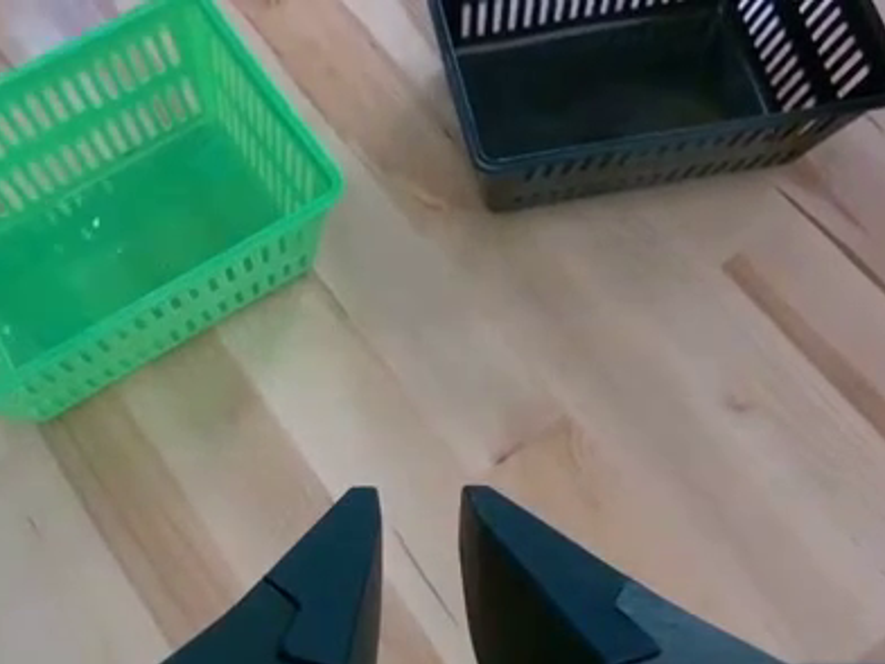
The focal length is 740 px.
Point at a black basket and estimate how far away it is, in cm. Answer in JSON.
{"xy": [624, 93], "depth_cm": 31.8}
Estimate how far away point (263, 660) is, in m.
0.060
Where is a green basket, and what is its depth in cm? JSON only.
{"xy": [91, 206], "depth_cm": 31.3}
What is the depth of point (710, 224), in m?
0.298
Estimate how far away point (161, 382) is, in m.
0.290
